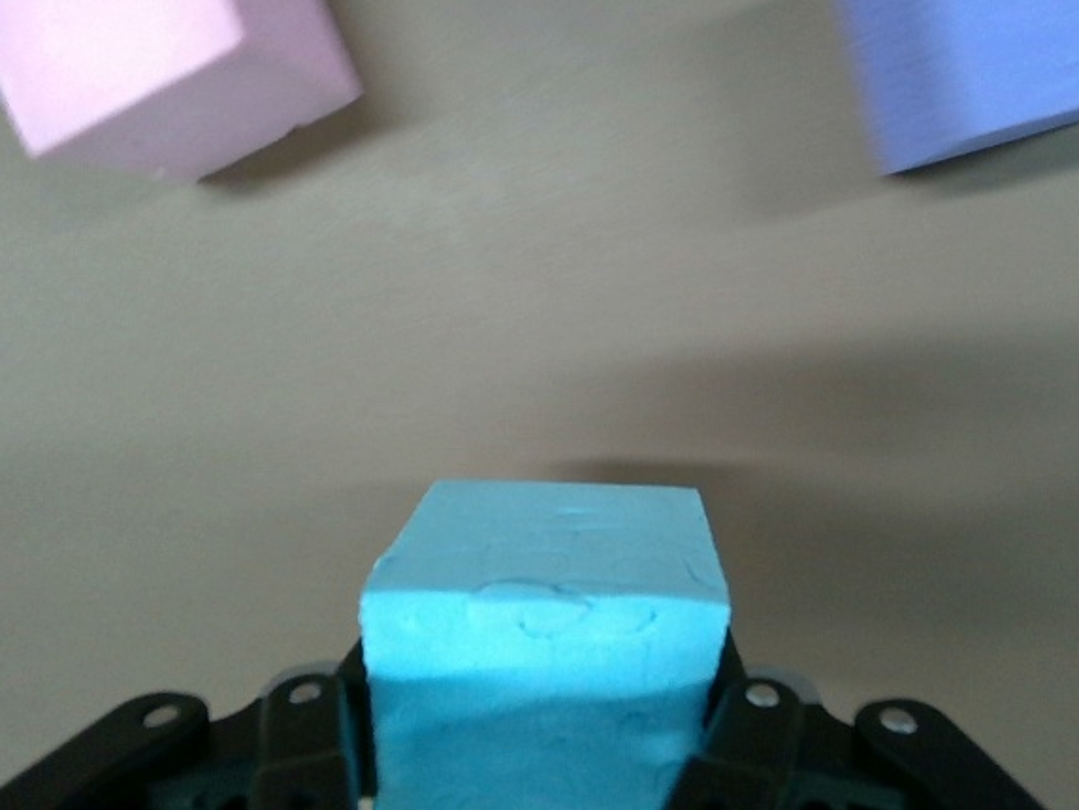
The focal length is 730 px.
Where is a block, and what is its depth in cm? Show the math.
Location: (547, 620)
Endpoints: (364, 645), (722, 645)
Apparent span = 722 - 364 = 358 px
Actual span ≈ 6.0 cm
Depth = focal length * actual span / apparent span = 730 * 6.0 / 358 = 12.2 cm
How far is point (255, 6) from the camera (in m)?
0.188
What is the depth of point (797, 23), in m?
0.218
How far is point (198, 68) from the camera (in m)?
0.178
